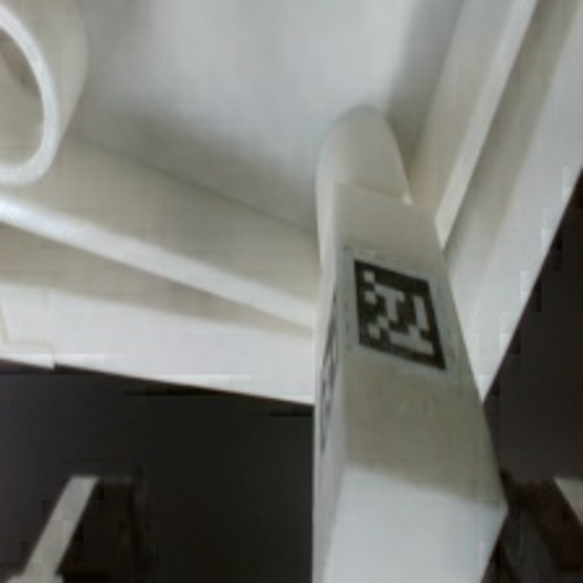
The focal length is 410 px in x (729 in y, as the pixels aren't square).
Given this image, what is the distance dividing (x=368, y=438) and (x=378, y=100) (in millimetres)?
89

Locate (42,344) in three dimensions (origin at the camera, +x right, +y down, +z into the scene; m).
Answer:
(-0.089, 0.012, 0.146)

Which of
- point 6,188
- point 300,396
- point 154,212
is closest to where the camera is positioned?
point 6,188

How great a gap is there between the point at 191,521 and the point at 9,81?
0.535 feet

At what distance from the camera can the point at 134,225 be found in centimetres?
12.9

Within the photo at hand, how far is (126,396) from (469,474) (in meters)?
0.162

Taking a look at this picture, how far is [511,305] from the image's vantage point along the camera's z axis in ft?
0.501

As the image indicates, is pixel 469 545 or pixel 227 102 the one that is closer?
pixel 469 545

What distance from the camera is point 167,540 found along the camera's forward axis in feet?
0.794

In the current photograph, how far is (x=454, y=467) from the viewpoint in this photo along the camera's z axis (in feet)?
0.256

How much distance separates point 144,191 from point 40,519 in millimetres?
150

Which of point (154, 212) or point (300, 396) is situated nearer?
point (154, 212)

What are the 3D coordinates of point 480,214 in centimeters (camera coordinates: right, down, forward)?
(6.6, -1.5, 14.8)

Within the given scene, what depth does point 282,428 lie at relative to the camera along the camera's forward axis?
0.685 ft

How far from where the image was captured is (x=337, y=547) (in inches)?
3.21

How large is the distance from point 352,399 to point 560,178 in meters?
0.096

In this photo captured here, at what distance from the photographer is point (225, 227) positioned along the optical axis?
0.146 m

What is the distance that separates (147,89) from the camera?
140 millimetres

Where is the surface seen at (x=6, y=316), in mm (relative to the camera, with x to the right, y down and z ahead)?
(-99, 6, 141)

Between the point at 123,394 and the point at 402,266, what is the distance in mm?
143

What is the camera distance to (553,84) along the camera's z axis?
0.121 meters

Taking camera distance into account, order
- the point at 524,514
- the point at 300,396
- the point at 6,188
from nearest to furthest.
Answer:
the point at 524,514 → the point at 6,188 → the point at 300,396

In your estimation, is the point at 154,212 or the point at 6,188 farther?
the point at 154,212
